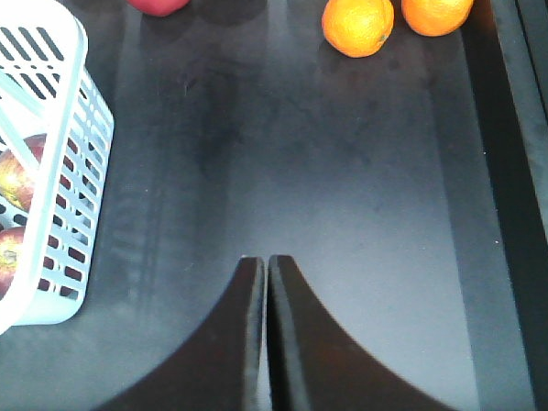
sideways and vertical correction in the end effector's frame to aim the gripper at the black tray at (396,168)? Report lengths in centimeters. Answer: right 13.5 centimeters; down 8.6 centimeters
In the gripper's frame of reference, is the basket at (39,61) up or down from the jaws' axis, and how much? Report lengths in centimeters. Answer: up 1.7 centimeters
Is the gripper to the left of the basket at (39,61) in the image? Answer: no
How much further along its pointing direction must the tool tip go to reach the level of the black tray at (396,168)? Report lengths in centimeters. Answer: 32.8 centimeters
